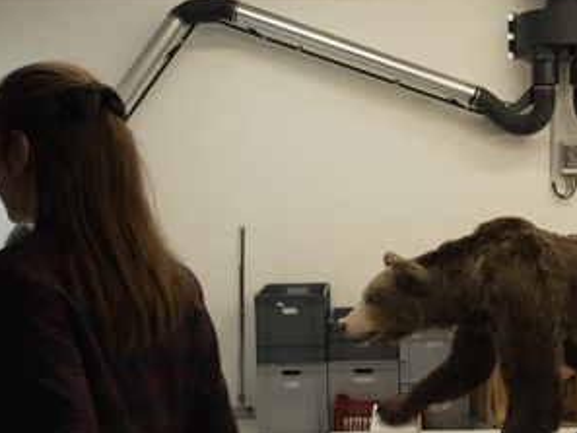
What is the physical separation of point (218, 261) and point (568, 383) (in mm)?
2318

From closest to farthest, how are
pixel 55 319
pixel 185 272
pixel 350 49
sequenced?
pixel 55 319 < pixel 185 272 < pixel 350 49

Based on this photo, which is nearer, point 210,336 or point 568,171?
point 210,336

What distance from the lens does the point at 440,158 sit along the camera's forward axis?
19.7 feet

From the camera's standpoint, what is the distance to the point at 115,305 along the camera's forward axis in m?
1.48

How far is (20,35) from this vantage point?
6207 mm

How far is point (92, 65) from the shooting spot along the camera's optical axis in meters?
6.18

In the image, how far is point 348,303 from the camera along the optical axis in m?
6.10

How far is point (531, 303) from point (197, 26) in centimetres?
314

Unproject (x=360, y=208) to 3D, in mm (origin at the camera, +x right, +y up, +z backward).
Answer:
(459, 50, -6086)

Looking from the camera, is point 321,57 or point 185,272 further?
point 321,57

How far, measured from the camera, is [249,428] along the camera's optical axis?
5.88 metres

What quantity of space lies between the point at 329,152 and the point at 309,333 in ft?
4.02

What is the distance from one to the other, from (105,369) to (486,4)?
16.3ft

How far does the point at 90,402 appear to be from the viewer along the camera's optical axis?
1.41 m

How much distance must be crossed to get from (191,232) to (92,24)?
1.39 metres

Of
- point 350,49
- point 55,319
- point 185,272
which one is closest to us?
point 55,319

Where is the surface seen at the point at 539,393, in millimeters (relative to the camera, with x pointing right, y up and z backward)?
(1021, -724, -3782)

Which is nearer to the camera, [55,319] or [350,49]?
[55,319]

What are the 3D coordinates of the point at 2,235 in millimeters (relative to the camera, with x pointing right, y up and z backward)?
(-1741, -131, -6279)

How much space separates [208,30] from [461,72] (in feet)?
5.18

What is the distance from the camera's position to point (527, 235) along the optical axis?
3954 mm

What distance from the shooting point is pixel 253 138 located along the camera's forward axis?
6118 millimetres
